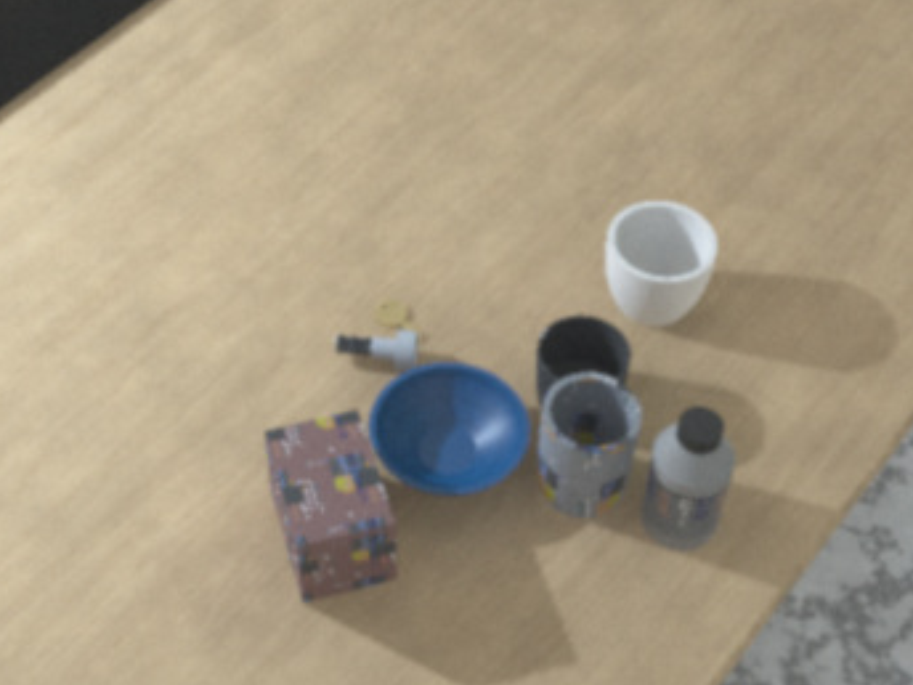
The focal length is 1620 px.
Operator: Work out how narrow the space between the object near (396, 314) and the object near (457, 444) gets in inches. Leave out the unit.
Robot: 2
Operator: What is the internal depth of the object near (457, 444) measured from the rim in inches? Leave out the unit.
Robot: 1
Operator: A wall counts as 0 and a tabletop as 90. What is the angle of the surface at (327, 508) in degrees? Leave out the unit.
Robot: 90
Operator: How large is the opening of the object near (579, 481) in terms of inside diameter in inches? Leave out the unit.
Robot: 2
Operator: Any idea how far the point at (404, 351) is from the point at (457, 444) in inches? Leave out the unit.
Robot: 3
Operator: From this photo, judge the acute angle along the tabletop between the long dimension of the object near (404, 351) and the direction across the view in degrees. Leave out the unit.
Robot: 6
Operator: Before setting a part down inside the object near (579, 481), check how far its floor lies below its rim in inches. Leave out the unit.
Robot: 3
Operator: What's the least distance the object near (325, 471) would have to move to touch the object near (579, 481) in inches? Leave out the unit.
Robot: 5
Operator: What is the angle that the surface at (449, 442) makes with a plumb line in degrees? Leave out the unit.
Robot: 89
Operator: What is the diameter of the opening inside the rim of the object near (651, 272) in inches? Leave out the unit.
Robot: 3
